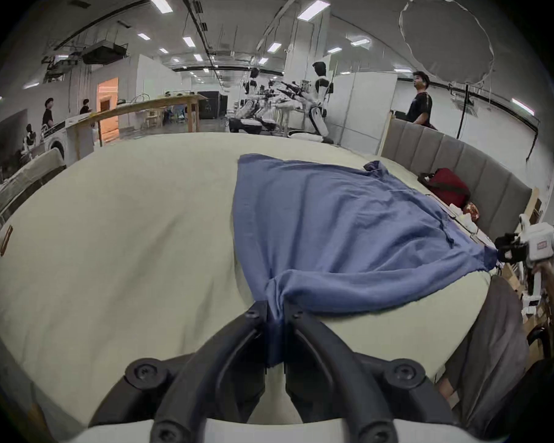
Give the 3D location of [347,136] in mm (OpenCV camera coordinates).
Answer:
(1374, -1669, 2976)

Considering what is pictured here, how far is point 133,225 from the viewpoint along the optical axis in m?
0.181

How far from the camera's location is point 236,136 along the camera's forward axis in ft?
2.693

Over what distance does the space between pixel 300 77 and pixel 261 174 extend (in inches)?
241.93

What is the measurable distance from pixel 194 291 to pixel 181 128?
572.3 cm

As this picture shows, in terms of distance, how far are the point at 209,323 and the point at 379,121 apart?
10.500ft

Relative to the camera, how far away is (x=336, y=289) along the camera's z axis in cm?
13.6

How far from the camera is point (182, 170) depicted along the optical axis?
1.157 ft

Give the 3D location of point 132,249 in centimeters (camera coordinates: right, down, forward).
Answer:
(-16.3, 3.1, 15.0)

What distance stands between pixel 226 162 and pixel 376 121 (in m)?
2.960

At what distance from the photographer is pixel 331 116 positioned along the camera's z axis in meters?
3.348

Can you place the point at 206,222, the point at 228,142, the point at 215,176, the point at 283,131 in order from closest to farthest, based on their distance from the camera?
the point at 206,222 → the point at 215,176 → the point at 228,142 → the point at 283,131

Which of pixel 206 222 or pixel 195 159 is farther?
pixel 195 159

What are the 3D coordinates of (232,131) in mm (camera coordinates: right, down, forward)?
(-933, -1934, 3314)

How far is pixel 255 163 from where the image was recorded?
0.408m

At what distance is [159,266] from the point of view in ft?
0.470

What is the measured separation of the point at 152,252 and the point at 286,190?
235 mm

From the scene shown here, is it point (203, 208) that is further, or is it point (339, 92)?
point (339, 92)

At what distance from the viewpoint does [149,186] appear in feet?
0.899

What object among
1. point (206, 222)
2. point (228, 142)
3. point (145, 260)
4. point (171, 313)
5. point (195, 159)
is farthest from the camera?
point (228, 142)

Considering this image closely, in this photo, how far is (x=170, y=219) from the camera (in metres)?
0.204

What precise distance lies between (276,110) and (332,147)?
403.4 cm

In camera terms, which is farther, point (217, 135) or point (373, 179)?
point (217, 135)
